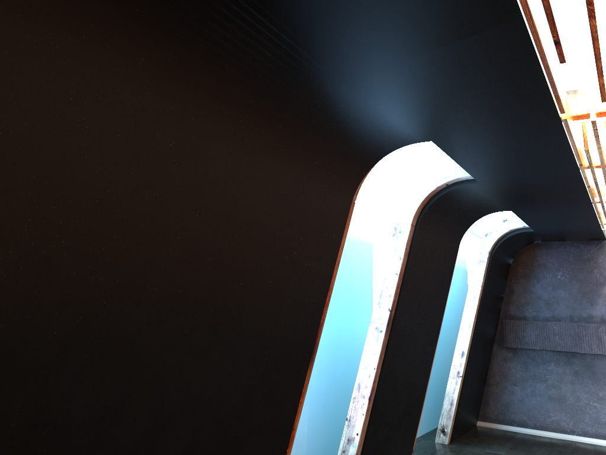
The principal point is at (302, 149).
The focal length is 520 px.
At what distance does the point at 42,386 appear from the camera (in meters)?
2.12

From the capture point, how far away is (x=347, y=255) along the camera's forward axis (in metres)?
6.50

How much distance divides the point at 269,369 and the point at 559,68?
294cm

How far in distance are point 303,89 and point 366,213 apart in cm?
445

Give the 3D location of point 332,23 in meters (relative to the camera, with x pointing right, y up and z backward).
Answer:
(0.13, 0.56, -2.32)

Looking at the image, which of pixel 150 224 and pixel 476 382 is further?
pixel 476 382

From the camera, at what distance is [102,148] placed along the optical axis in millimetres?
2194

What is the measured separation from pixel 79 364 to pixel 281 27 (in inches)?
68.1

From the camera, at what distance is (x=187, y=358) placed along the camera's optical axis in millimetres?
2793

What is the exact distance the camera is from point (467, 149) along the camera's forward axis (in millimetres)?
3980

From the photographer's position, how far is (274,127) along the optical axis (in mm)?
3036

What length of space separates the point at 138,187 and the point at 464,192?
12.7 ft

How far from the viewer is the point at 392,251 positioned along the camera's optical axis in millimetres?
5209

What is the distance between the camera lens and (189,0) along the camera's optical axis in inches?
84.0

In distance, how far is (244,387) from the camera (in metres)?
3.25

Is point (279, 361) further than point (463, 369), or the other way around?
point (463, 369)

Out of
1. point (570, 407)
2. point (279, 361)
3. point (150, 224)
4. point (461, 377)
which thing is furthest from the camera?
point (570, 407)

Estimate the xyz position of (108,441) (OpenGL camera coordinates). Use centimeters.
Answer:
(-91, -137, -244)

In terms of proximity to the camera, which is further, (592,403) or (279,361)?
(592,403)

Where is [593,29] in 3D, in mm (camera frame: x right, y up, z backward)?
(1132, 468, -2023)

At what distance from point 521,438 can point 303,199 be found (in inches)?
276

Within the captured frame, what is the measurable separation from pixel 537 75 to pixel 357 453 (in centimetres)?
396

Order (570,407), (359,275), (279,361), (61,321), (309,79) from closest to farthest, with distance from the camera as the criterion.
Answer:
(61,321) → (309,79) → (279,361) → (359,275) → (570,407)
